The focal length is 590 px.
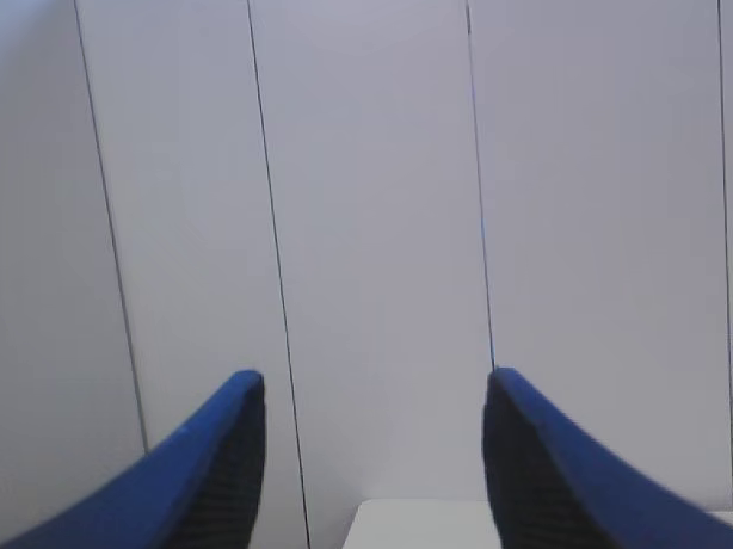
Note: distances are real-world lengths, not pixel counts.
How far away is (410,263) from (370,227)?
0.101 metres

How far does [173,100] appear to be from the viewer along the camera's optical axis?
1134 mm

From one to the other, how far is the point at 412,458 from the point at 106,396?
2.034 feet

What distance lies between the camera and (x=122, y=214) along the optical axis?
1199mm

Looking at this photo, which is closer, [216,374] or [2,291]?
[2,291]

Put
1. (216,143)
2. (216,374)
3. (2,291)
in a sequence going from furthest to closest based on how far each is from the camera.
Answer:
(216,374) > (216,143) > (2,291)

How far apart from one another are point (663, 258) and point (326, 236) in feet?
1.978

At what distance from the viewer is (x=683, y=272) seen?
1028 mm

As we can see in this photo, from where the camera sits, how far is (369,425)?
3.920 ft

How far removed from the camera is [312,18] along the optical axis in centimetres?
105.4

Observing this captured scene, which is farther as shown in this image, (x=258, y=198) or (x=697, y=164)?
(x=258, y=198)

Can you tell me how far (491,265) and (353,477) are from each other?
1.718 ft

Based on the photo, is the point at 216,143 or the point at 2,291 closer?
the point at 2,291

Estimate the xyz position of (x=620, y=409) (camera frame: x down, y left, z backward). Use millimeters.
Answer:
(248, -465, -1095)

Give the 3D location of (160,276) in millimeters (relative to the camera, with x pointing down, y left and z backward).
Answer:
(3, 424, -1210)

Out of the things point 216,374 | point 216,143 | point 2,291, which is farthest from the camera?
point 216,374

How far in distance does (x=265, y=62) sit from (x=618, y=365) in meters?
0.854

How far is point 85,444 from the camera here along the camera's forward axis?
3.686 feet

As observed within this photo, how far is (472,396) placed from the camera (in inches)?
44.99

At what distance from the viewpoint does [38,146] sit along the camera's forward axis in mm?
1050

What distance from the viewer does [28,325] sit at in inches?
40.02

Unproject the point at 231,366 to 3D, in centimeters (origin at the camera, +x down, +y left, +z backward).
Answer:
(19.1, 28.0, -122.1)

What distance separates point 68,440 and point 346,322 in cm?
55.0
